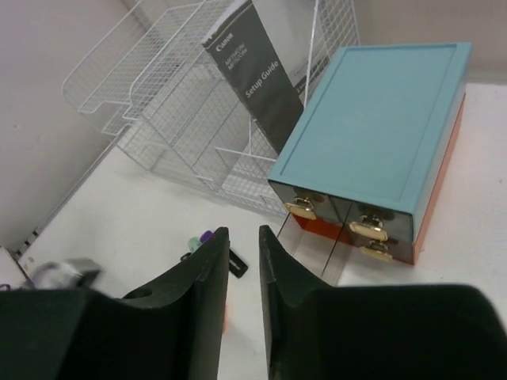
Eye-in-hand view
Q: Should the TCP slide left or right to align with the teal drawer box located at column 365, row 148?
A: I'm going with right.
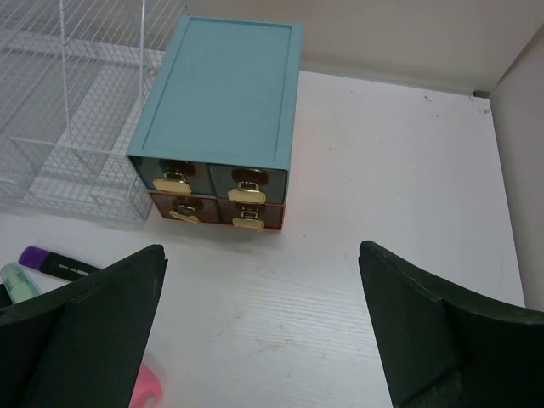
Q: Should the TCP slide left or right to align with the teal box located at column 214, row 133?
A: I'm going with left.
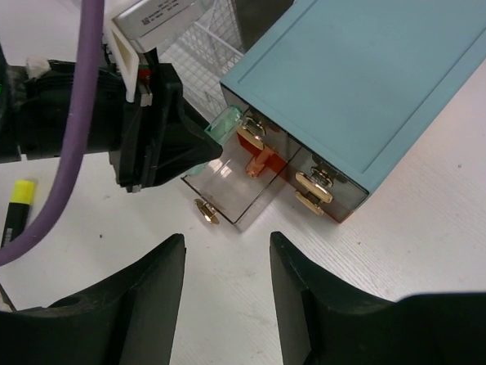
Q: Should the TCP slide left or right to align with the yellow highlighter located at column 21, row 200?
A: I'm going with left.
